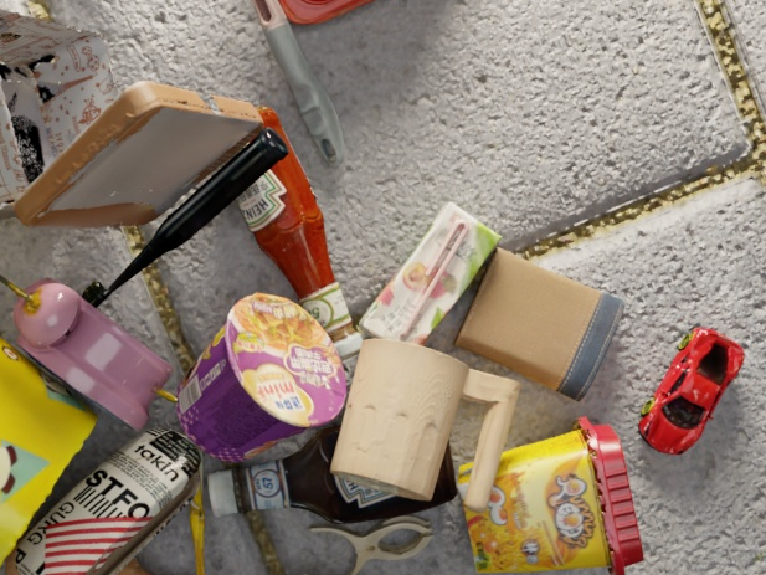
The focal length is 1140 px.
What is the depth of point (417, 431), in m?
0.81
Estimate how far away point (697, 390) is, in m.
0.91
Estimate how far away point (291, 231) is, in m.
0.87
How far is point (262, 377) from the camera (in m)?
0.82
